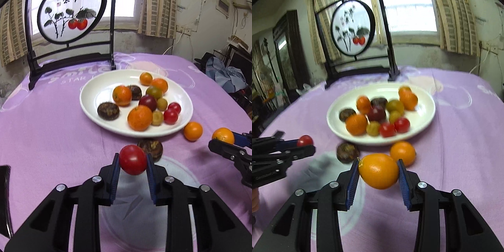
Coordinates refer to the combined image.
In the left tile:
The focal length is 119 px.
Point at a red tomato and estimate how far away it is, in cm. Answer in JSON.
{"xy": [133, 162], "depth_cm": 10.5}
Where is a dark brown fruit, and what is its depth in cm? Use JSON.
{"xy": [153, 148], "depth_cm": 17.9}
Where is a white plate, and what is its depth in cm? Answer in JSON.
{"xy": [95, 91], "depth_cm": 27.8}
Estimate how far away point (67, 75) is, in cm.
36.1
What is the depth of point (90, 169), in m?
0.167
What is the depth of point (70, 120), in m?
0.226
